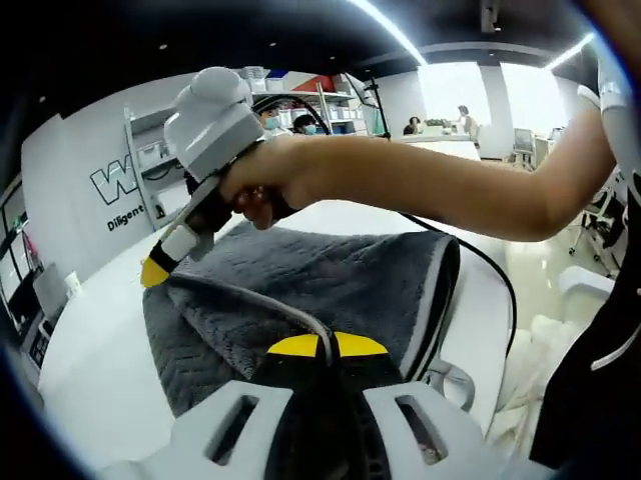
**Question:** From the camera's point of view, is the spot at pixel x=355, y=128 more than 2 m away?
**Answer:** yes

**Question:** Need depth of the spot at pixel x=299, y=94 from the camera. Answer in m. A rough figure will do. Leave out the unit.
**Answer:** 2.8

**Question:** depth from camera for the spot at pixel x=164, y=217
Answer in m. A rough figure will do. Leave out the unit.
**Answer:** 1.7

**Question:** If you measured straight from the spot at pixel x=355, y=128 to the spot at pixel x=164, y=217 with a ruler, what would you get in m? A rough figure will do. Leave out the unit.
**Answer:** 4.0

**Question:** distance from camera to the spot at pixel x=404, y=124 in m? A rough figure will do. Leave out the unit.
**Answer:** 4.7

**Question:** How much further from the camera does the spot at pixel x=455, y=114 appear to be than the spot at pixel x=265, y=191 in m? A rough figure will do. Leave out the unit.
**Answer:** 3.6

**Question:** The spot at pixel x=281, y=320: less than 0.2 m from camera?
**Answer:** yes

